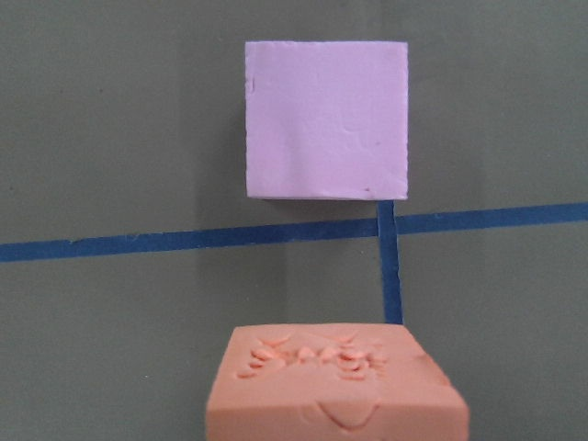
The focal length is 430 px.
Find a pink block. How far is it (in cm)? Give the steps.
Position in the image: (327, 103)
Endpoints: (246, 120), (406, 120)
Apparent size = 406 − 246 = 160 px
Actual size ≈ 6.1 cm
Distance = focal length × actual size / apparent size = 430 × 6.1 / 160 = 16.4 cm
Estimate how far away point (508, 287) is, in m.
0.226
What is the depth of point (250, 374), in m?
0.118
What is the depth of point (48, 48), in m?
0.221
